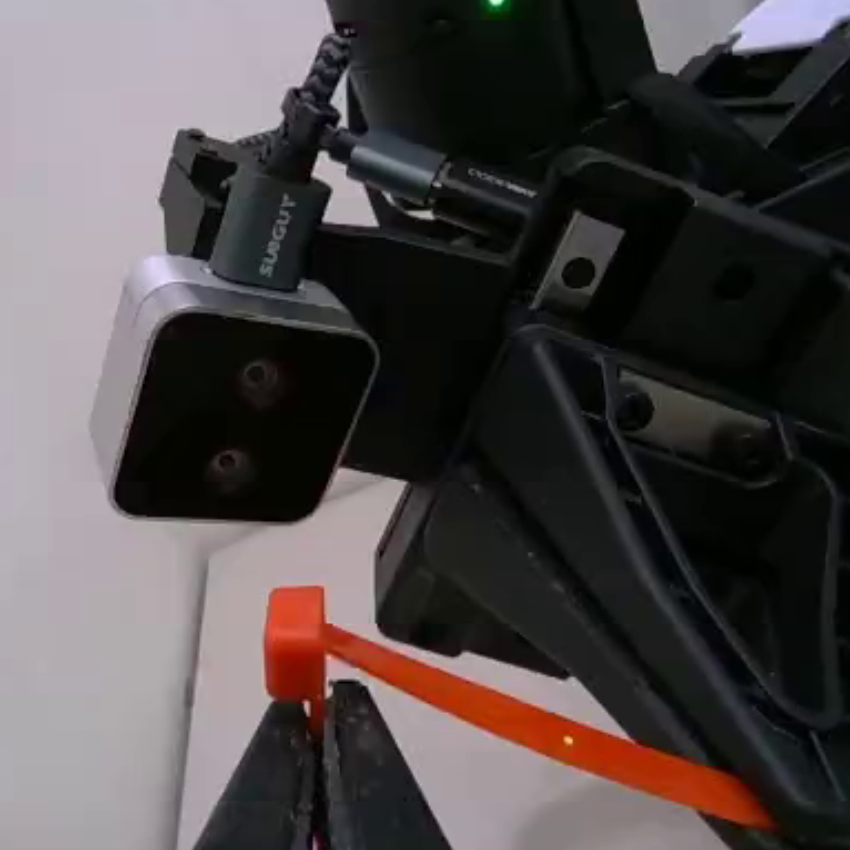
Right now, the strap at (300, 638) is 22 mm from the gripper tips.
